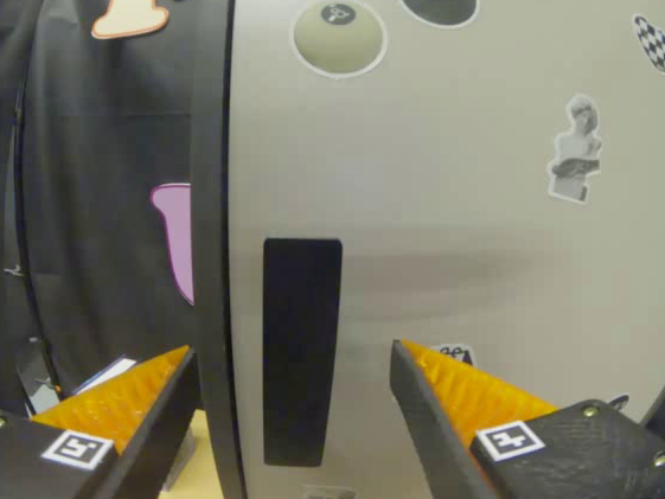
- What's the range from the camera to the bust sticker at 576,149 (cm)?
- Approx. 17.0 centimetres.
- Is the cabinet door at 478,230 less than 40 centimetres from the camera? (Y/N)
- Y.
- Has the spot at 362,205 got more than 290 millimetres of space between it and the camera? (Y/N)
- N.
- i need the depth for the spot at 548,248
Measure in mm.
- Approx. 180 millimetres.
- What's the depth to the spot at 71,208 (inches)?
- Approx. 24.0 inches.
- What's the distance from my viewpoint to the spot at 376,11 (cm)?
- Approx. 14.8 centimetres.
